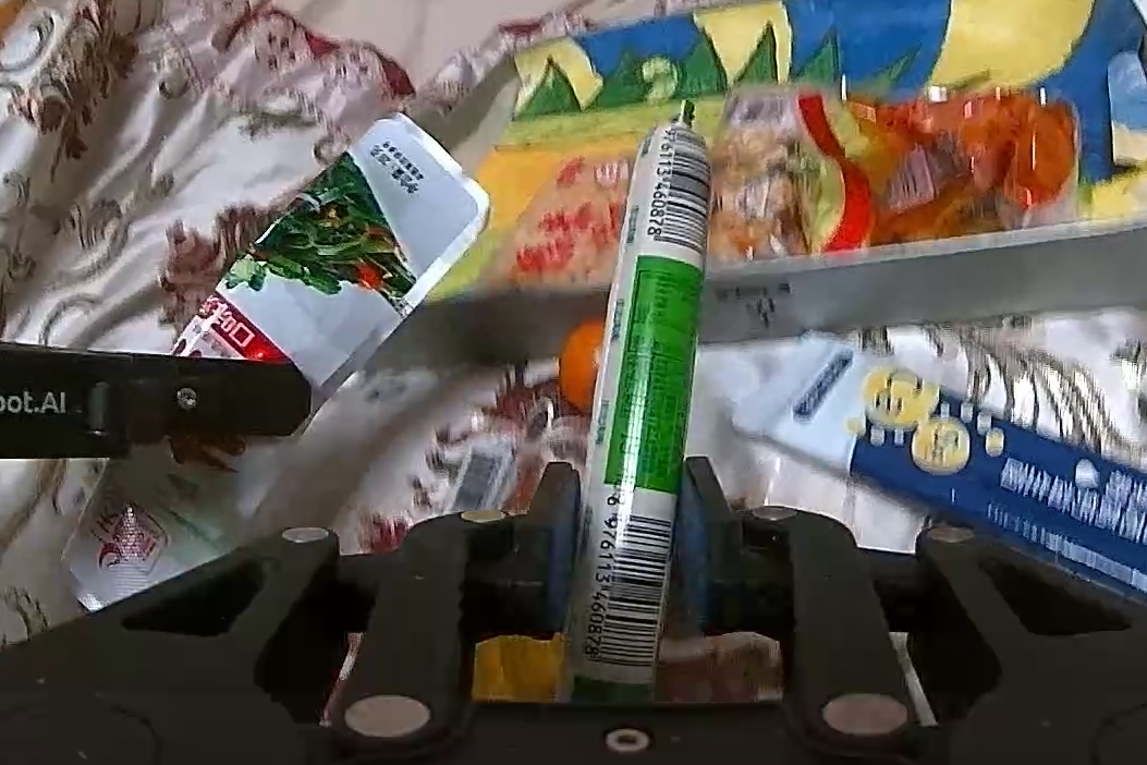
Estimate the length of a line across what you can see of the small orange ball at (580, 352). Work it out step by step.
Physical size ≈ 2.8 cm
Edge pixels: (572, 406), (586, 322)
Size in pixels = √((586 − 572)² + (406 − 322)²) = 85 px
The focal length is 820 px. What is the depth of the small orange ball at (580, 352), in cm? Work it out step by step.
Depth = focal length × physical size / size in pixels = 820 × 2.8 / 85 = 27.0 cm
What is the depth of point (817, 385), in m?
0.236
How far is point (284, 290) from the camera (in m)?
0.191
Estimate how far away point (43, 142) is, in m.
0.409
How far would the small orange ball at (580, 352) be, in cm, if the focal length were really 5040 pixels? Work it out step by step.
Depth = focal length × physical size / size in pixels = 5040 × 2.8 / 85 = 166.0 cm
